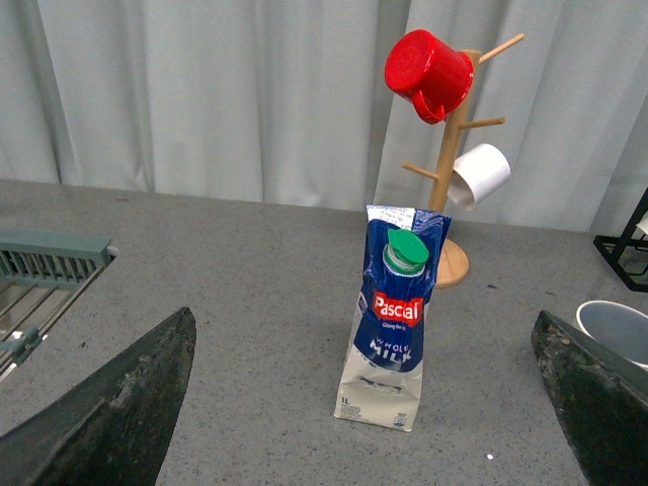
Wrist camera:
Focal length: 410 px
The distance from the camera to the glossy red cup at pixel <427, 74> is 39.6cm.
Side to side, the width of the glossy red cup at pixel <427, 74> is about 9.3cm.
